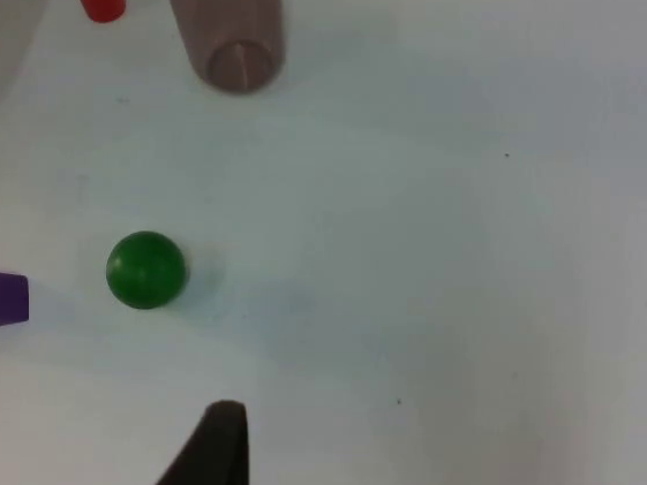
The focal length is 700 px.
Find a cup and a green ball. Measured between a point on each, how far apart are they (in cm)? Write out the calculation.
Cup: at (227, 6), depth ≈ 38.7 cm
Green ball: at (145, 265), depth ≈ 38.4 cm
Difference across the image ≈ 14.9 cm
Depth difference = 38.7 - 38.4 = 0.3 cm
Straight-line distance = √(difference across the image² + depth difference²) = √(14.9² + 0.3²) = 14.9 cm
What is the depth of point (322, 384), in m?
0.39
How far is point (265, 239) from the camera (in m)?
0.43
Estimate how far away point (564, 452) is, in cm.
36.5
